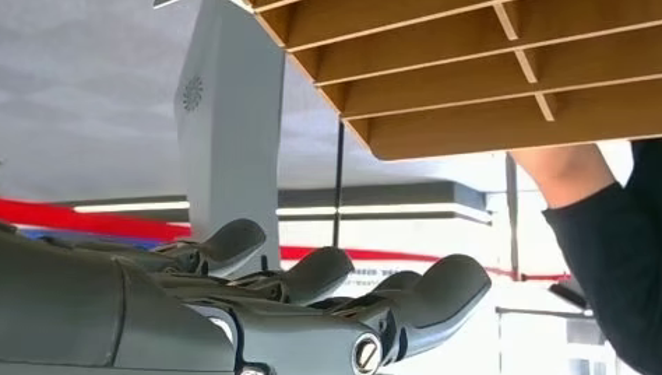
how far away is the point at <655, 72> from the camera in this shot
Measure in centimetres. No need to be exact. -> Somewhere near 23 centimetres.
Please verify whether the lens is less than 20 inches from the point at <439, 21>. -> yes
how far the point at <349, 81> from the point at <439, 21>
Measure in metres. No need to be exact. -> About 0.07 metres apart.
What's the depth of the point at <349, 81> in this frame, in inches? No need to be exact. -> I'd estimate 12 inches.
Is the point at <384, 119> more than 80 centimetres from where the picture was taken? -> no
